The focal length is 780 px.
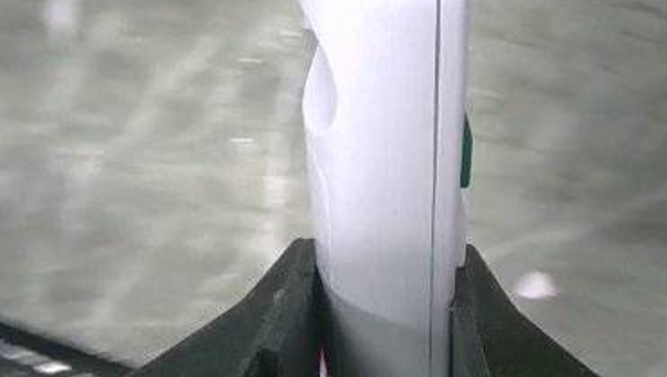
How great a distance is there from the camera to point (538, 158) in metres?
0.233

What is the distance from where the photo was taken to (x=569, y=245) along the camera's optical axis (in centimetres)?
23.6

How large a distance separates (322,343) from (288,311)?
0.022 m

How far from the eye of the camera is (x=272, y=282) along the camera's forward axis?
0.394 feet

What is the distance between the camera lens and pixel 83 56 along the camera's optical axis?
10.48 inches

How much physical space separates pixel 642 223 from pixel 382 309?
5.77 inches

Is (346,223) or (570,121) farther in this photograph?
(570,121)

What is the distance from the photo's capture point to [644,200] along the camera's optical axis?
0.746ft

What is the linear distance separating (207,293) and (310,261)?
149 millimetres

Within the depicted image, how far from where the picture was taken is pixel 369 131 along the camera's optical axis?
99 mm

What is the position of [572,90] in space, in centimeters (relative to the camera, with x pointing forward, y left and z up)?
(22.6, -7.2, 2.9)

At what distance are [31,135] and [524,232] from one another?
16.9cm

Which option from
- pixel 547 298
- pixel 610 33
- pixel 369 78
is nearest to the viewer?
pixel 369 78

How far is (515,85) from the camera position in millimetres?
231

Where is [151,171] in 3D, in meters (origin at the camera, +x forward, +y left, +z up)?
(0.268, 0.060, 0.006)

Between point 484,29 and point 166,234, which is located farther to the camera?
point 166,234

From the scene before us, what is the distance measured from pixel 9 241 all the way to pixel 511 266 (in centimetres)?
17.6

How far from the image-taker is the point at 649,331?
0.771 feet

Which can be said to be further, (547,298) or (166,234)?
(166,234)

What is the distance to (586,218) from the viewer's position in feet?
0.764

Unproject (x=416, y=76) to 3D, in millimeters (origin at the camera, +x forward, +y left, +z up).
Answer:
(93, -10, 14)

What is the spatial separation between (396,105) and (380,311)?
0.104ft

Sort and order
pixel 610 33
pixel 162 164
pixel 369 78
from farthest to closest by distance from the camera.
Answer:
1. pixel 162 164
2. pixel 610 33
3. pixel 369 78
